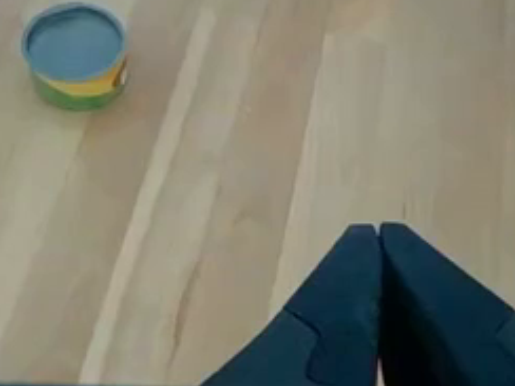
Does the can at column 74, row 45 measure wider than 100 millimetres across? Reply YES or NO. NO
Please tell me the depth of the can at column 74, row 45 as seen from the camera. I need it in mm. 442 millimetres
